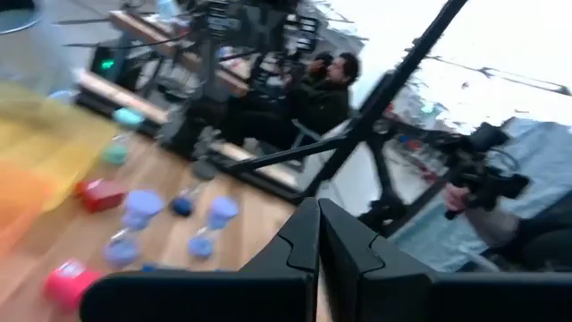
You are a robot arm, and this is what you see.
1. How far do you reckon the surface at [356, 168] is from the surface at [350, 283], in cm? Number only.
376.9
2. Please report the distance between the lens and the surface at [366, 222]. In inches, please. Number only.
35.5
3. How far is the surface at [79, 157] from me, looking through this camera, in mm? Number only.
485
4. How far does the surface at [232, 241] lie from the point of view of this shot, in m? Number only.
0.539
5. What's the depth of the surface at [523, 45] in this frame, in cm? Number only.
327.8
